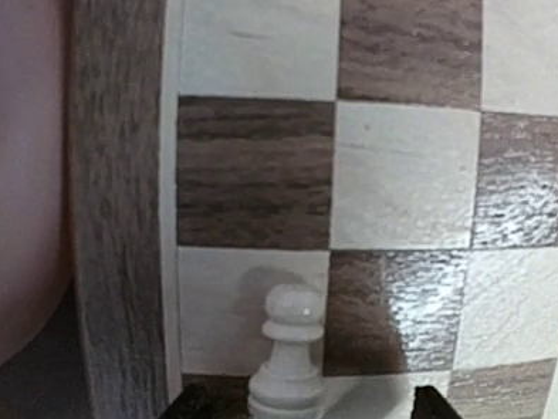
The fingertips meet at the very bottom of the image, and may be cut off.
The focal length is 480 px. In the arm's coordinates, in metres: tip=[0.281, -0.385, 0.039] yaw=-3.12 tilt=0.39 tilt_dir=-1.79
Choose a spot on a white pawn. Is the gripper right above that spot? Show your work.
White pawn: pixel (286, 388)
Going straight down, the gripper lands at: (312, 409)
Offset right in the image ~ -0.006 m
Offset up in the image ~ 0.008 m
Image right, in the arm's axes = (cos(yaw), sin(yaw)) = (cos(-3.12), sin(-3.12)) = (-1.000, -0.022)
Image up, in the arm's axes = (-sin(yaw), cos(yaw)) = (0.022, -1.000)
Move = offset right * image right + offset up * image up = -0.006 * (-1.000, -0.022) + 0.008 * (0.022, -1.000) = (0.006, -0.008) m
Target = tip + move = (0.281, -0.385) + (0.006, -0.008) = (0.287, -0.393) m
Distance to move = sqrt(0.006**2 + (-0.008)**2) = 0.010 m
Lined up (within 0.02 m)? 0.010 < 0.02, so yes
